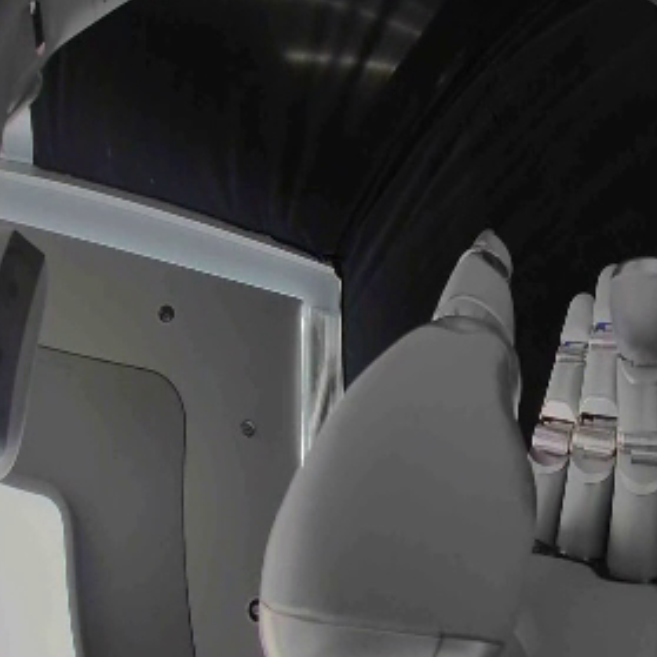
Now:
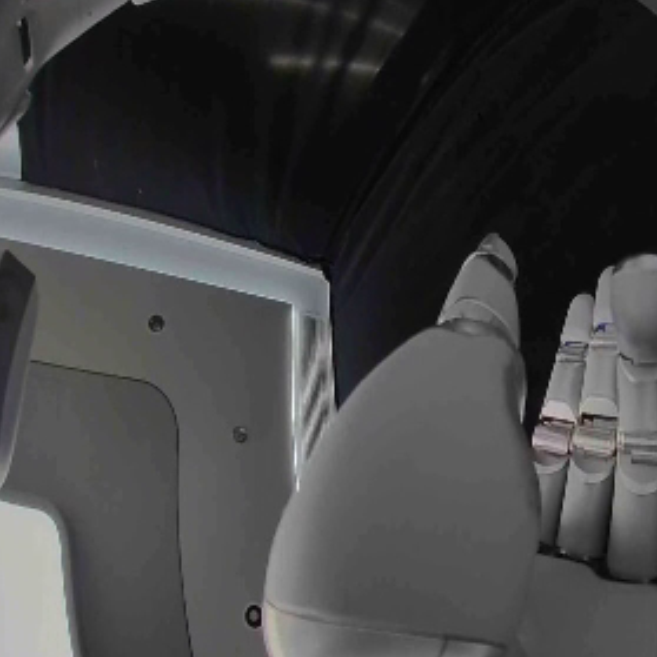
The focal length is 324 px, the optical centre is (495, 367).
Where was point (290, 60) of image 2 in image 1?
[306, 55]
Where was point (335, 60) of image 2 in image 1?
[352, 57]
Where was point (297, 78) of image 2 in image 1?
[313, 75]
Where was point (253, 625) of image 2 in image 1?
[255, 620]
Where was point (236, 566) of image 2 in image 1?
[241, 559]
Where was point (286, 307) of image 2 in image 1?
[296, 302]
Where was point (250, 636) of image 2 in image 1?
[253, 630]
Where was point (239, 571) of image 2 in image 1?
[243, 564]
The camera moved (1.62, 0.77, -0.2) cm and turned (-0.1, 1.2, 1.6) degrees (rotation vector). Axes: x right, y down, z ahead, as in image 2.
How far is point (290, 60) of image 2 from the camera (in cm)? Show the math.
Match in image 1: (306, 55)
Lens distortion: too large to triangulate
Depth by eye ~ 81.6 cm
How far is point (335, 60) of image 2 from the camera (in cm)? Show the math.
Match in image 1: (352, 57)
Lens distortion: too large to triangulate
Depth by eye ~ 86.5 cm
